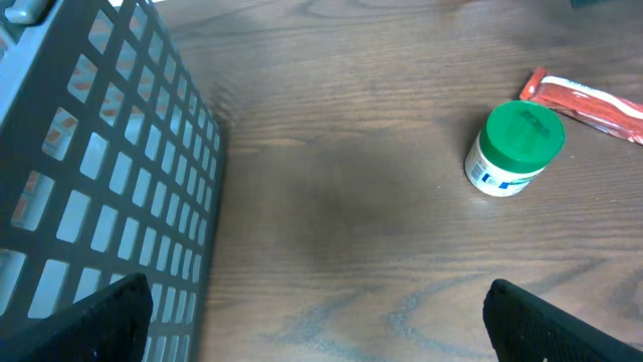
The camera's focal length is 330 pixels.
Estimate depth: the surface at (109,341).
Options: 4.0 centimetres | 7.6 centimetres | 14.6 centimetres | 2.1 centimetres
7.6 centimetres
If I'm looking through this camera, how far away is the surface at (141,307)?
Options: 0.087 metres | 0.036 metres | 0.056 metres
0.087 metres
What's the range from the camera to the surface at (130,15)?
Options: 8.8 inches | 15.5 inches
8.8 inches
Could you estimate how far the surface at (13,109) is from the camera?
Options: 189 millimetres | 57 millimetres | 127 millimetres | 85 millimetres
127 millimetres
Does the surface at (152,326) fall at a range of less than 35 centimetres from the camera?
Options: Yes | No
Yes
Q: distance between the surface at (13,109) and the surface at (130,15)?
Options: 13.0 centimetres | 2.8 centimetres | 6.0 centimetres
13.0 centimetres
